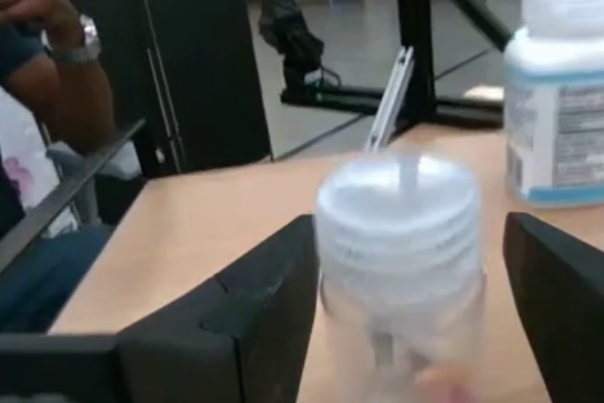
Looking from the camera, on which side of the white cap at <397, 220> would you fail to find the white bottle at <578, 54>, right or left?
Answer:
left
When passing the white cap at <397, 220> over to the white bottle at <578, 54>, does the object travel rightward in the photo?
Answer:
yes
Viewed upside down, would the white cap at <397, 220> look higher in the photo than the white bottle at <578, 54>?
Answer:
yes
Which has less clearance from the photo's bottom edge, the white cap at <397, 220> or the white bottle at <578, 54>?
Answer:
the white cap
